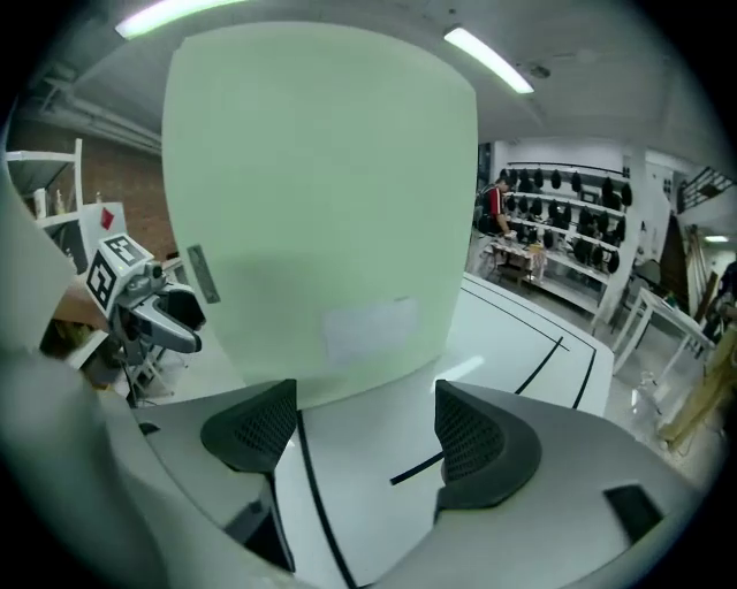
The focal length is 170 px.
Point (525, 266) and point (510, 190): distance (metres)?
1.38
Point (510, 190): more than 1 m from the lens or not? Answer yes or no.
yes
I want to know how far point (525, 266) is from the camera. (in metres)
1.69
